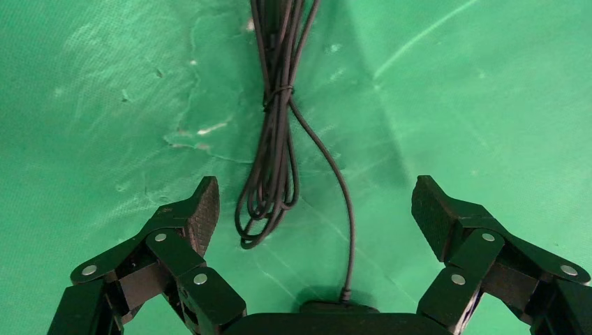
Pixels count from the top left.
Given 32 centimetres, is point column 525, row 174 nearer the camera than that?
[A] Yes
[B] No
[A]
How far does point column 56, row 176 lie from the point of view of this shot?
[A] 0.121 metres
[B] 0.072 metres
[A]
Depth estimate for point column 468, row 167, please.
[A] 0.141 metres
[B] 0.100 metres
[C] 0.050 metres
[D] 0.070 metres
[A]
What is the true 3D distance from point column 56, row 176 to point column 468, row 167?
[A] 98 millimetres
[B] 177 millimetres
[B]
